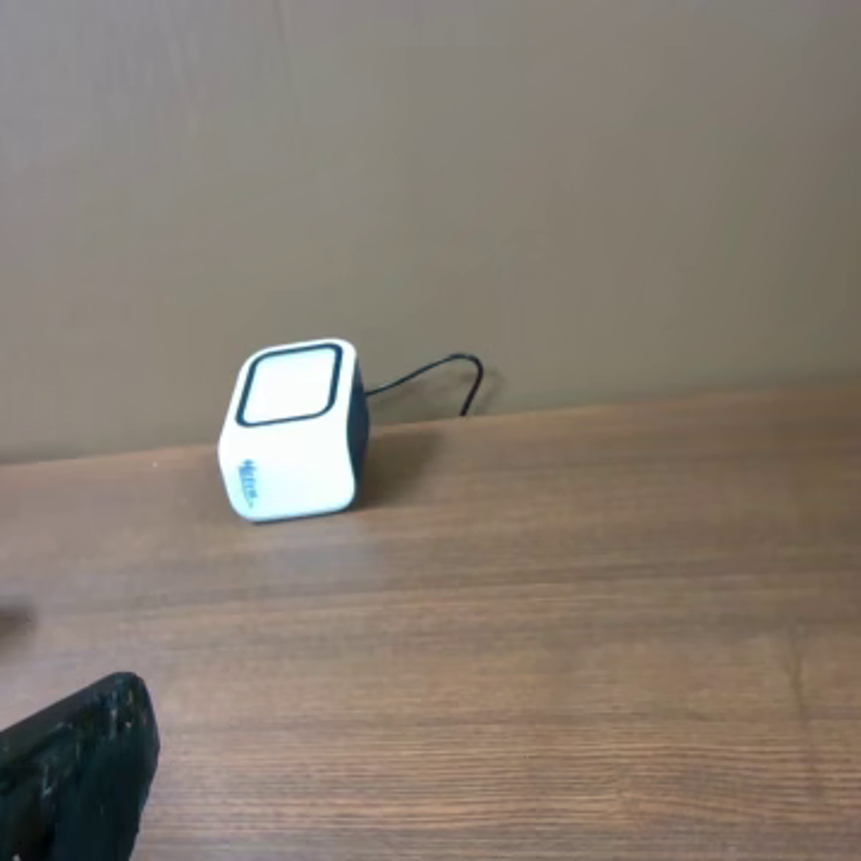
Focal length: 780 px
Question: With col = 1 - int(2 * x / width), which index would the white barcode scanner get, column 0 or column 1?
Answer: column 1

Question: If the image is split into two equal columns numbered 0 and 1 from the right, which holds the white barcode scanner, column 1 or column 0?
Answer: column 1

